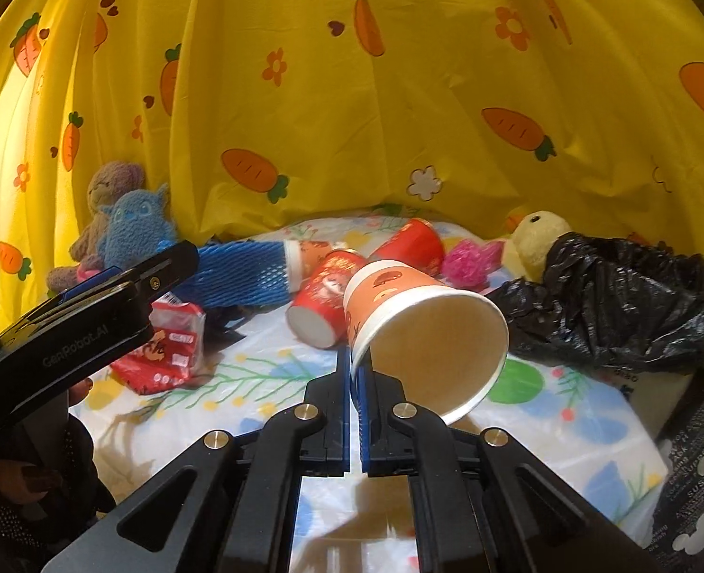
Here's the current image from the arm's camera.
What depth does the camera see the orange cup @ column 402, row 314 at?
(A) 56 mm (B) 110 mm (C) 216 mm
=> (B)
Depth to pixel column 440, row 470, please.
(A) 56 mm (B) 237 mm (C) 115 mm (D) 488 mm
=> (A)
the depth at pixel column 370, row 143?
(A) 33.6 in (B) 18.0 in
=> (B)
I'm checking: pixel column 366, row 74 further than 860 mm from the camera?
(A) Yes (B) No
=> (B)
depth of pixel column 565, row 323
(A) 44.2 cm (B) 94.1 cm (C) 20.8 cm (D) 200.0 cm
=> (C)
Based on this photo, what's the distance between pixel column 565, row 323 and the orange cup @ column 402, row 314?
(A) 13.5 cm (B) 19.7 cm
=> (B)
